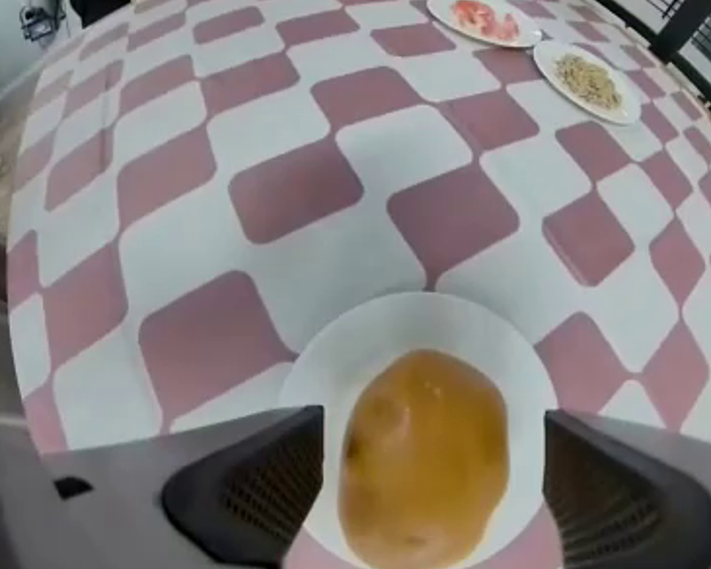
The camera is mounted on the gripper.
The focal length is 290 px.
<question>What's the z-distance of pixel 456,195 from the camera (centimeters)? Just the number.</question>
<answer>19.7</answer>
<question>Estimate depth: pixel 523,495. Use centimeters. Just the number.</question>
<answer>13.1</answer>
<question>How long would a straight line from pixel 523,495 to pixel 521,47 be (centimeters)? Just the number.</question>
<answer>44.9</answer>
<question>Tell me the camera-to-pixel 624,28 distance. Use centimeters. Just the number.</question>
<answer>32.2</answer>
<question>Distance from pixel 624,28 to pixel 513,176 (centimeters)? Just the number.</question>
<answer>63.3</answer>
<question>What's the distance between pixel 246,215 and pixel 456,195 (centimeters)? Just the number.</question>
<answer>14.8</answer>
